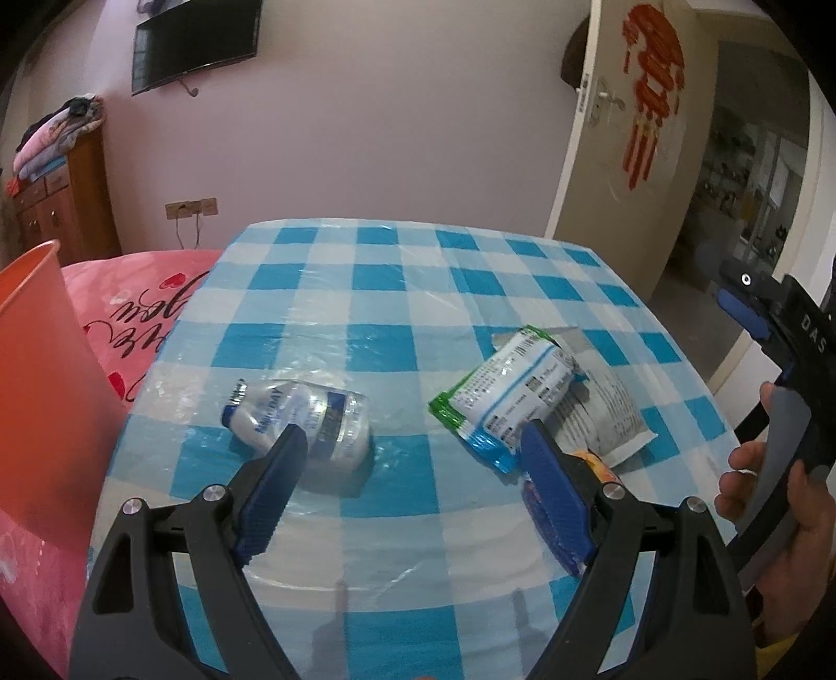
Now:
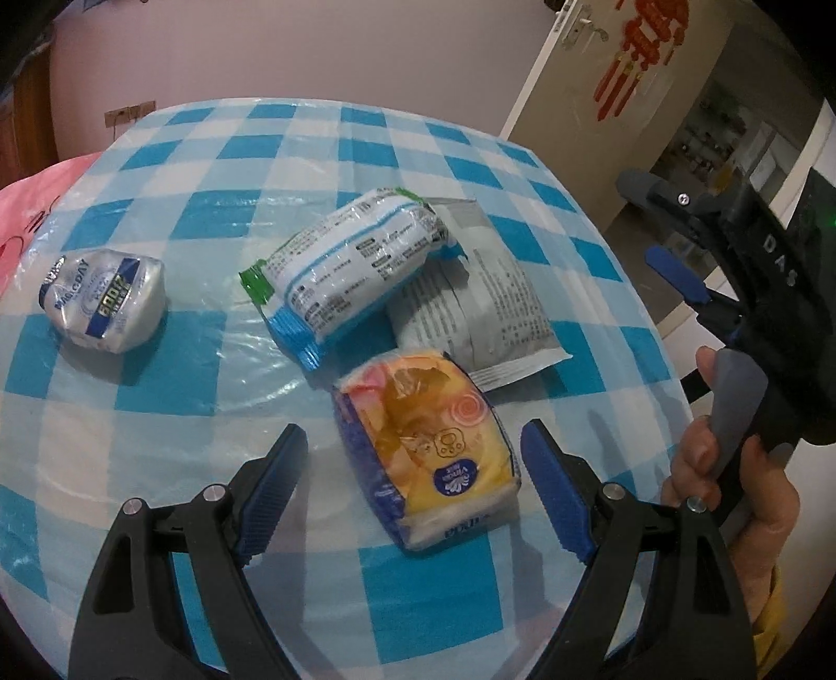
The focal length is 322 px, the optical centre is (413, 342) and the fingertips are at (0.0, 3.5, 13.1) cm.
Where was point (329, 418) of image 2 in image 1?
[520, 502]
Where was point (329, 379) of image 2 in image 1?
[515, 476]
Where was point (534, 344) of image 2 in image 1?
[634, 431]
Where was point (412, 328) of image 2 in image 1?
[562, 435]
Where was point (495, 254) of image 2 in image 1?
[601, 371]
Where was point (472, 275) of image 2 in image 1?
[590, 390]
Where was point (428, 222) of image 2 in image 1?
[567, 360]
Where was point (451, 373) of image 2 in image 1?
[595, 462]
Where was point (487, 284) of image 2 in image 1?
[601, 395]
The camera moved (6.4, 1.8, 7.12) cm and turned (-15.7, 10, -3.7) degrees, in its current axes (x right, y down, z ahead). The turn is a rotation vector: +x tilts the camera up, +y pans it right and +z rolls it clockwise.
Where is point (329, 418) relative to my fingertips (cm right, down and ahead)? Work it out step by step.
Same point in image 1: (520, 502)
Lens distortion: too large to triangulate
Estimated depth ≈ 13.1 cm
Right of the camera = (x − centre x) × depth ÷ focal length = (329 − 413) × 13.1 ÷ 322 = -3.4 cm
Down from the camera = (y − centre y) × depth ÷ focal length = (418 − 342) × 13.1 ÷ 322 = 3.1 cm
Offset = (right, down, depth) − fingertips = (-3.4, 3.1, 13.1) − (0.0, 3.5, 13.1) = (-3.4, -0.4, 0.0) cm
Between the fingers? maybe
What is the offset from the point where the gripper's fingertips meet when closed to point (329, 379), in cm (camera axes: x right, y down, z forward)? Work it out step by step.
Same point in image 1: (515, 476)
Lens distortion: too large to triangulate
Estimated depth ≈ 14.1 cm
Right of the camera = (x − centre x) × depth ÷ focal length = (329 − 413) × 14.1 ÷ 322 = -3.7 cm
Down from the camera = (y − centre y) × depth ÷ focal length = (379 − 342) × 14.1 ÷ 322 = 1.6 cm
Offset = (right, down, depth) − fingertips = (-3.7, 1.6, 14.1) − (0.0, 3.5, 13.1) = (-3.7, -1.9, 1.0) cm
Between the fingers? no
